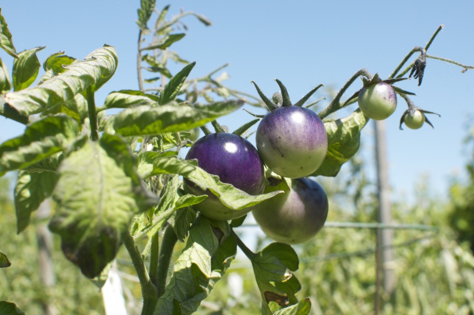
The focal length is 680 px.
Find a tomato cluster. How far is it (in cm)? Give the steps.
Pixel: (281, 156)
Endpoints: (190, 149), (321, 187)
Apparent span = sqrt((321 - 190)^2 + (187 - 149)^2) = 136 px
True span ≈ 7.6 cm
Depth = focal length * true span / apparent span = 680 * 7.6 / 136 = 38.0 cm
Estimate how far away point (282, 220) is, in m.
0.424
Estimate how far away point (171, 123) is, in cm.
29.4
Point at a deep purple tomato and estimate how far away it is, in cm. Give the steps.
Pixel: (228, 170)
Endpoints: (225, 219), (227, 133)
Apparent span = sqrt((227 - 225)^2 + (219 - 133)^2) = 86 px
True span ≈ 4.7 cm
Depth = focal length * true span / apparent span = 680 * 4.7 / 86 = 37.2 cm
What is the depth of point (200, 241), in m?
0.367
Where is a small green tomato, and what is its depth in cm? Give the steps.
Pixel: (377, 101)
Endpoints: (358, 106), (396, 96)
Apparent span = sqrt((396 - 358)^2 + (106 - 96)^2) = 39 px
True span ≈ 2.2 cm
Depth = focal length * true span / apparent span = 680 * 2.2 / 39 = 38.4 cm
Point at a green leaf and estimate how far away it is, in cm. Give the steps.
Pixel: (97, 202)
Endpoints: (83, 273), (110, 135)
Apparent span = sqrt((110 - 83)^2 + (273 - 135)^2) = 141 px
True span ≈ 5.6 cm
Depth = focal length * true span / apparent span = 680 * 5.6 / 141 = 27.0 cm
